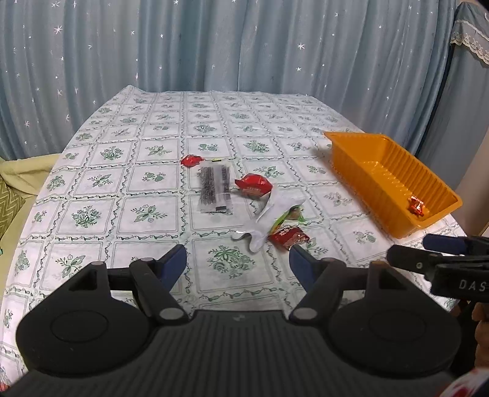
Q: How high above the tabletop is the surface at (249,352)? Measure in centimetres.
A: 16.7
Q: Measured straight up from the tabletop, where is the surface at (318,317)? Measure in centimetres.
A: 16.3
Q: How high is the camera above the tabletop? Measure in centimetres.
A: 22.6
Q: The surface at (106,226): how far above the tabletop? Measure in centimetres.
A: 0.0
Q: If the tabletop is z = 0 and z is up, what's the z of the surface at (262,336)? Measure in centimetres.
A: 16.5
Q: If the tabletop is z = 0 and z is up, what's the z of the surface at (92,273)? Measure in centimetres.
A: 14.4
